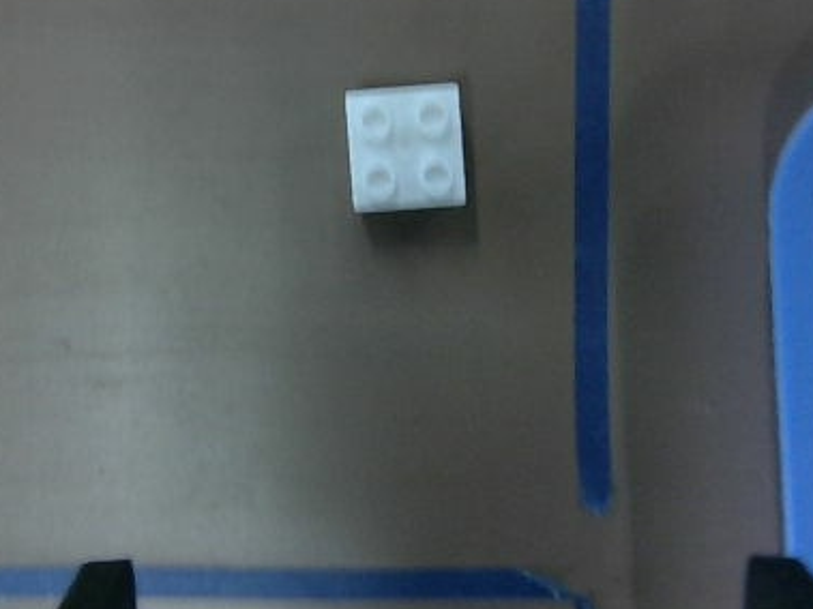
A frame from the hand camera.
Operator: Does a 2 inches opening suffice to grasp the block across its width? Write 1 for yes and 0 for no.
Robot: 1
